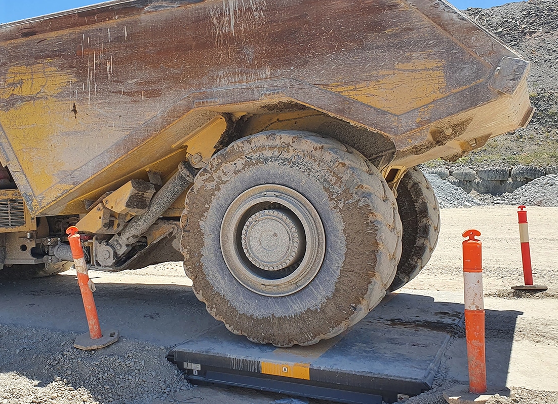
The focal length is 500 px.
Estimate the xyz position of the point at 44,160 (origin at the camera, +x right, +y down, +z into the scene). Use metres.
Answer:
(-2.03, -0.36, 4.38)

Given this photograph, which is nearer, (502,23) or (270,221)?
(270,221)

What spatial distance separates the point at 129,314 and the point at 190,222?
1.55m

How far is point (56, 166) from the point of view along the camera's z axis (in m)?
4.33

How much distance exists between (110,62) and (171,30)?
2.07 feet

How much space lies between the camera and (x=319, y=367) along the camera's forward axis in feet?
10.2

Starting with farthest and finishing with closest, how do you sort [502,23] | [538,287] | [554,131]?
[502,23]
[554,131]
[538,287]

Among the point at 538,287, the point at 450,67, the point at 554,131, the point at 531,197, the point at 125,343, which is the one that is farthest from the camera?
the point at 554,131

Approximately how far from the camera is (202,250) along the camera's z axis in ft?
12.2

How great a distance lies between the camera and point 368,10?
3.18 m

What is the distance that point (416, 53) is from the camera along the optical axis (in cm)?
308

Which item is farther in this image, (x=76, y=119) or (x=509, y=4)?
(x=509, y=4)

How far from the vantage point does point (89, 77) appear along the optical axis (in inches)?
163

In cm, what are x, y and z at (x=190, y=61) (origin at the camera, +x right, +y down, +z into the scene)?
(-66, -105, 374)

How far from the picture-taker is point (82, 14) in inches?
162

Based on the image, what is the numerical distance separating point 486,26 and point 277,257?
45.9 m

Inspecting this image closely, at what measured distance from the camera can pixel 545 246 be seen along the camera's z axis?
8809 mm

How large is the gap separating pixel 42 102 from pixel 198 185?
1748 millimetres

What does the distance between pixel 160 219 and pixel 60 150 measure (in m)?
1.04

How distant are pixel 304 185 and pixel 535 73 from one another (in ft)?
133

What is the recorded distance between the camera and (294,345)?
11.4 feet

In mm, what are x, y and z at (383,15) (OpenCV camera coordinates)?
(657, -1167, 3144)

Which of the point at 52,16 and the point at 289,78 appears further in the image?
the point at 52,16
